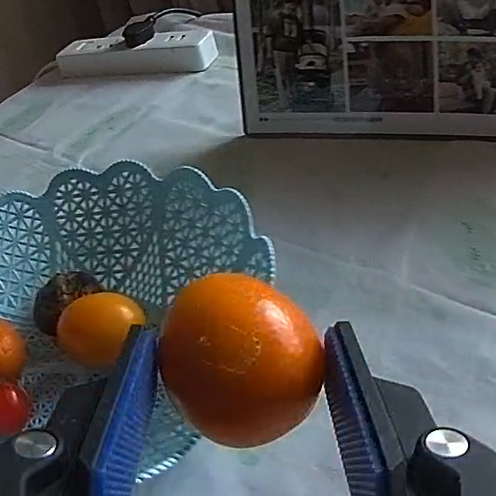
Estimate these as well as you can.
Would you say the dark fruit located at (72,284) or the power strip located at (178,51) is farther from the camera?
The power strip
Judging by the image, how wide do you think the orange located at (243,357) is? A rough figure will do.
Approx. 4 centimetres
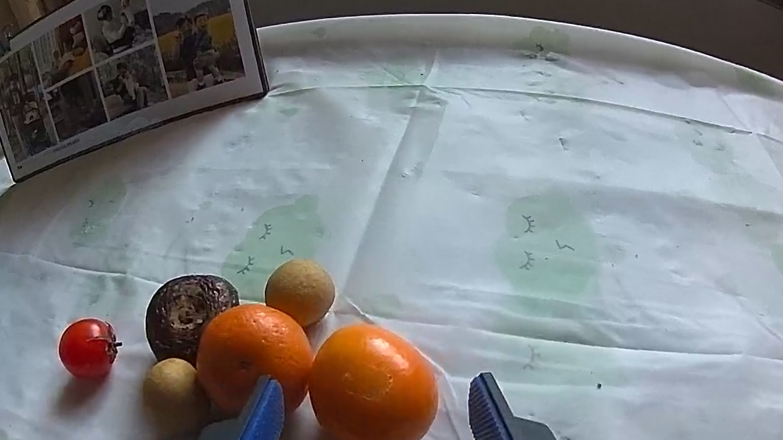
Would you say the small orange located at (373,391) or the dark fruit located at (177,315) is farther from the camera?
The dark fruit
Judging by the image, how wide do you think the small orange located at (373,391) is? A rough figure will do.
Approx. 4 centimetres
